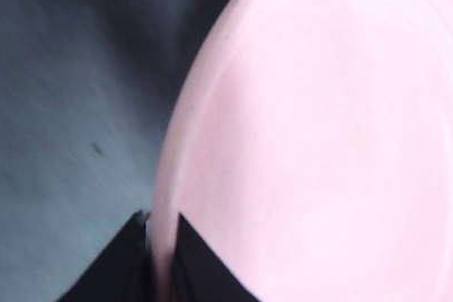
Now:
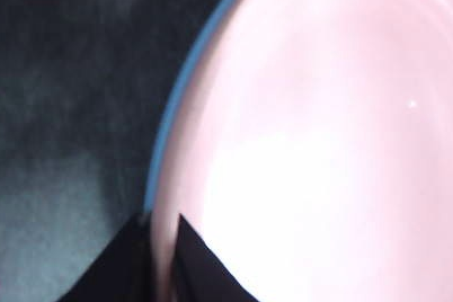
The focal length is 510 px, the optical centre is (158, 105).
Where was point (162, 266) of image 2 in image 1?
moved
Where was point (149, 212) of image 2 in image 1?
on the gripper
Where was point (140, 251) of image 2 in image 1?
on the gripper
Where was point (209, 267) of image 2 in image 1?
on the gripper
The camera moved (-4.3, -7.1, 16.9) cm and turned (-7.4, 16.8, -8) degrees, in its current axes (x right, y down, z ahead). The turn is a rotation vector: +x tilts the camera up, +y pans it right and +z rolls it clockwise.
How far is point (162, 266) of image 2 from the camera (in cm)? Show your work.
Same point in image 1: it moved, so can't triangulate
Estimated depth ≈ 10.1 cm
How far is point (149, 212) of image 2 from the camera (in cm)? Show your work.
Same point in image 1: it moves with the camera, so can't triangulate
Estimated depth ≈ 11.6 cm
